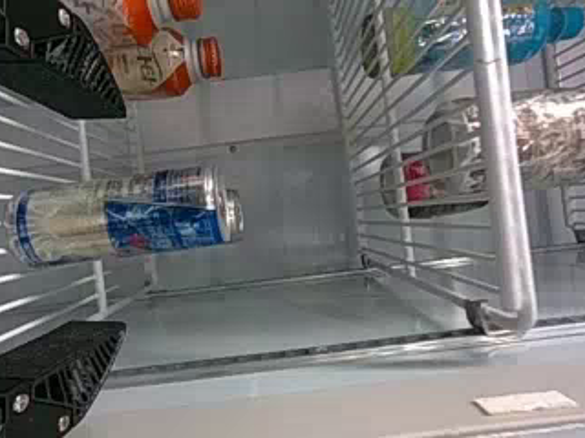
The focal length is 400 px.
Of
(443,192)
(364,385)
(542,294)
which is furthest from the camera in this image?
(542,294)

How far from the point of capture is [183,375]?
0.222 meters

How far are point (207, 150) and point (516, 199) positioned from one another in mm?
408

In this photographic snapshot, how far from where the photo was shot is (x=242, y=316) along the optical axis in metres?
0.352

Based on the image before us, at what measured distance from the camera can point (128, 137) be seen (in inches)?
19.91

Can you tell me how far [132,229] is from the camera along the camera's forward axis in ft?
0.769

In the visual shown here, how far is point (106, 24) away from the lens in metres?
0.241

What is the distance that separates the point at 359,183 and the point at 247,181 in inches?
5.81

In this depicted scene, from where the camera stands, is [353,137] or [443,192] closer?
[443,192]

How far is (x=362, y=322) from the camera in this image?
0.962 ft

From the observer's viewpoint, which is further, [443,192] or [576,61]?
[576,61]

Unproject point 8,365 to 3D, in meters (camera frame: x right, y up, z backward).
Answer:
(-0.089, -0.046, -0.118)

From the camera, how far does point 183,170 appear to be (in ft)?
0.807

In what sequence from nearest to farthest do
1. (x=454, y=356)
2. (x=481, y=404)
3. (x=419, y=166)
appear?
(x=481, y=404) < (x=454, y=356) < (x=419, y=166)

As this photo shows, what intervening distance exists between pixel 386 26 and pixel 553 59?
1.026 feet

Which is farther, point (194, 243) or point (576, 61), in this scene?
point (576, 61)

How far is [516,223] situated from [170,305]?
35.9 cm

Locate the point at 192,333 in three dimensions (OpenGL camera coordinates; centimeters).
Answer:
(-8.0, -9.1, -31.1)

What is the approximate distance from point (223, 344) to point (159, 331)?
8.5 centimetres

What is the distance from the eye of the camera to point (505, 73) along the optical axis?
0.194 m

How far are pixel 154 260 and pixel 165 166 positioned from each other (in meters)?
0.127

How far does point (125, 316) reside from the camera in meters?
0.406

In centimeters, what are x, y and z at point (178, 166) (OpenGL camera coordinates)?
(-15.6, 7.1, -53.1)
